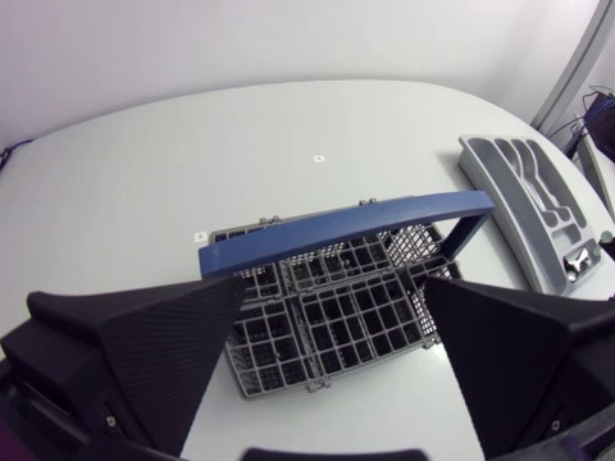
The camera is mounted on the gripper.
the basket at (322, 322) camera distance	22.7 cm
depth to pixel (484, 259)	40.2 cm
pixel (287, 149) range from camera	48.8 cm
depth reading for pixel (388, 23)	53.9 cm
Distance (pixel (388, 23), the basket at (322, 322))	66.5 cm
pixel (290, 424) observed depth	26.9 cm
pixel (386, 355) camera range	20.9 cm
